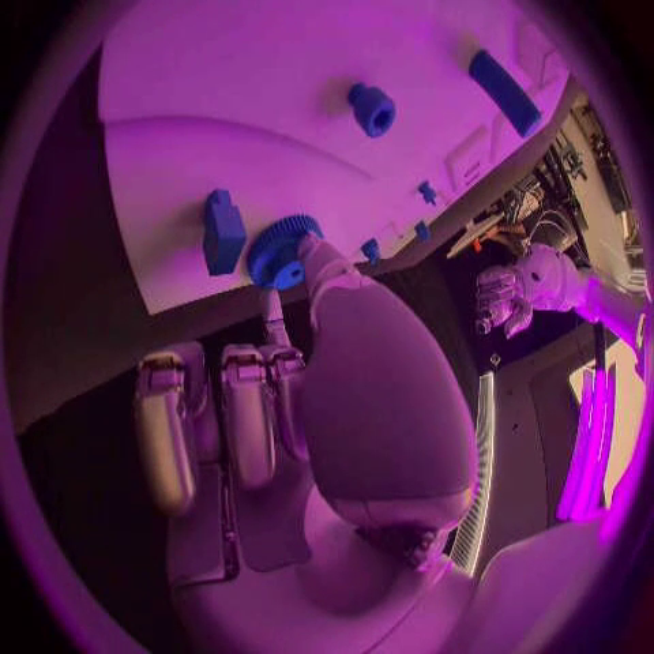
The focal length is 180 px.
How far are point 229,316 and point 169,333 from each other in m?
0.07

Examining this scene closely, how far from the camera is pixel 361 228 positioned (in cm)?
17.5

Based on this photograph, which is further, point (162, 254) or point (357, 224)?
point (357, 224)

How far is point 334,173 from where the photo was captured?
0.312 feet

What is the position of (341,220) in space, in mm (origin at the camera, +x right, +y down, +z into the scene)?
(16, -72, 145)

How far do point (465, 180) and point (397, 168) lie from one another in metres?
0.15

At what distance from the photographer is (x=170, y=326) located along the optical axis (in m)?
0.14

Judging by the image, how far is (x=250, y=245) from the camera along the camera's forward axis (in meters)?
0.11

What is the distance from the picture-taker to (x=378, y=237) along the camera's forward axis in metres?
0.22

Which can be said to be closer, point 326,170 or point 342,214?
point 326,170

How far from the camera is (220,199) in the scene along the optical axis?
0.211 ft

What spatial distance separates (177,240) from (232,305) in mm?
114

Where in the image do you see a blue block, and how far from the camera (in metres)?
[222,230], 0.061 metres

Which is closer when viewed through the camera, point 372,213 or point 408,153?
point 408,153

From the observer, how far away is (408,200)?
16.9 centimetres

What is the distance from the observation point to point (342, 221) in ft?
0.48

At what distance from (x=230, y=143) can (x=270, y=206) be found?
42 mm

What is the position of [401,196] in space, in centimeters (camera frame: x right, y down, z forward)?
(7.9, -10.3, 15.6)
